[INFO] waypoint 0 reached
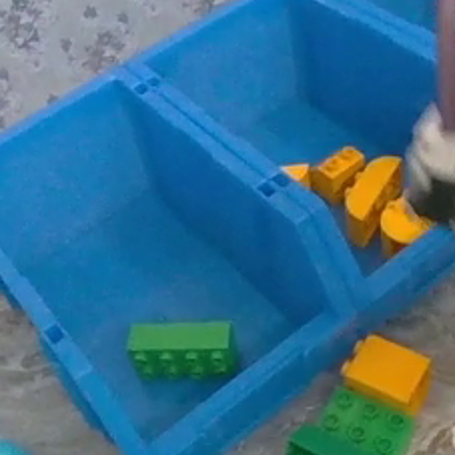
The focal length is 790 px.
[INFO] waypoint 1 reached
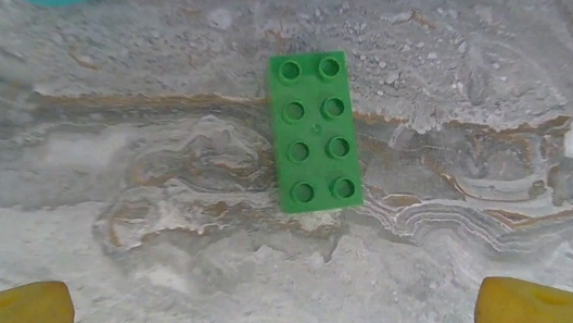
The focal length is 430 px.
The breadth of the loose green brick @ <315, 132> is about 1.3 in.
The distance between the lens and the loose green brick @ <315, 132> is 6.7 in.
